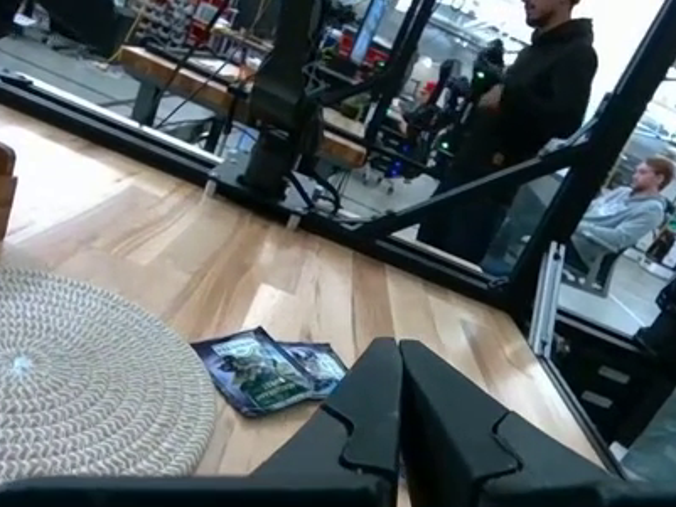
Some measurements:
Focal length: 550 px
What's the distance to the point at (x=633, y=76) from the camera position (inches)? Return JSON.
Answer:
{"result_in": 23.9}
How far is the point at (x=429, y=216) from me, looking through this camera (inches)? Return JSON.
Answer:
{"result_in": 26.8}
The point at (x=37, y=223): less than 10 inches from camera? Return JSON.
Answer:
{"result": false}
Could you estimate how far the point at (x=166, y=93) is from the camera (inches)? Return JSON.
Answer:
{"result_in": 68.9}
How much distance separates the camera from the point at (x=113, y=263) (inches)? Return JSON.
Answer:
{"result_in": 16.5}
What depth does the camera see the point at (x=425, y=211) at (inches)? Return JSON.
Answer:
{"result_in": 26.8}
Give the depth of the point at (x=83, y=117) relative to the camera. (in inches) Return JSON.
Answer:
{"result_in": 27.2}
